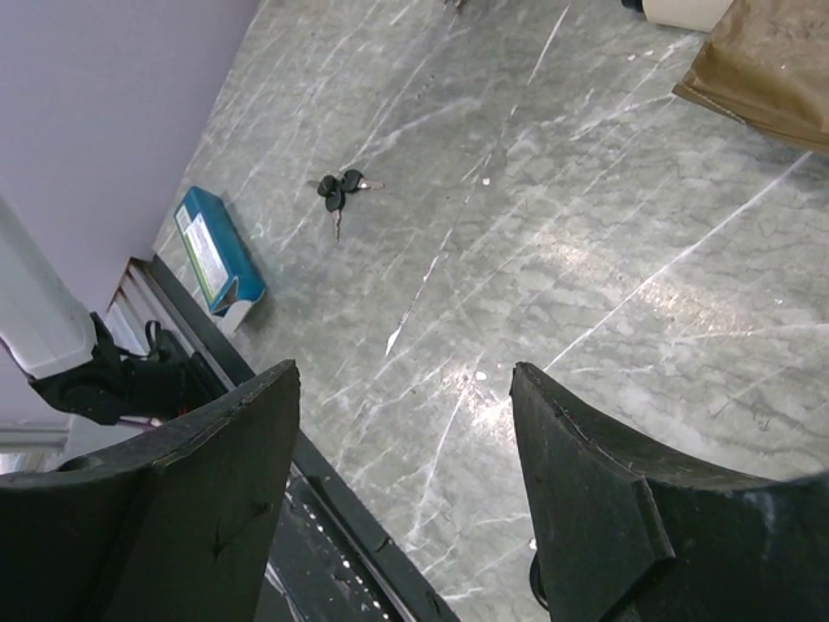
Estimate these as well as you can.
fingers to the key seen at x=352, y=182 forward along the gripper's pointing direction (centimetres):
30.7
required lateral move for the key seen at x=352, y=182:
left
